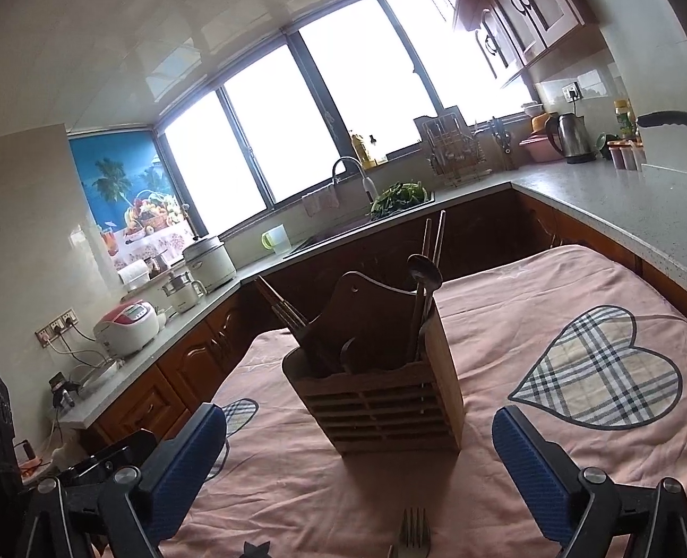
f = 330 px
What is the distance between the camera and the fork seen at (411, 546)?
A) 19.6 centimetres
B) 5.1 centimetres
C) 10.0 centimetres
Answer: A) 19.6 centimetres
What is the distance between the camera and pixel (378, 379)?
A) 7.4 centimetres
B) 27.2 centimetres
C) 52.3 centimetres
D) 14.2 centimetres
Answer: B) 27.2 centimetres
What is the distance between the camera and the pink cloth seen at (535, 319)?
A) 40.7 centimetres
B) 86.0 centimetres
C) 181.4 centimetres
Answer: A) 40.7 centimetres
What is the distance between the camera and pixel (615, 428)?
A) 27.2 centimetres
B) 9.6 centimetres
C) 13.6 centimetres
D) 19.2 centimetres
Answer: D) 19.2 centimetres
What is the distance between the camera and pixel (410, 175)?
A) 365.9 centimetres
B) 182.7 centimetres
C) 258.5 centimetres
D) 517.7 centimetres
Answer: B) 182.7 centimetres
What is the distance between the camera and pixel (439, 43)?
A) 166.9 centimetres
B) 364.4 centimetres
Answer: A) 166.9 centimetres
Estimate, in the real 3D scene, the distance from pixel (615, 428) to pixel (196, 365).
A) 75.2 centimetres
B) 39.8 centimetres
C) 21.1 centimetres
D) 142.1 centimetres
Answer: D) 142.1 centimetres
